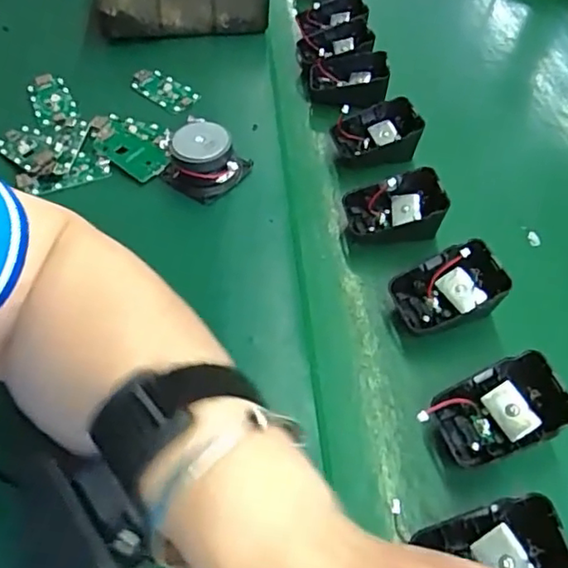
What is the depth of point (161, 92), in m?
0.517
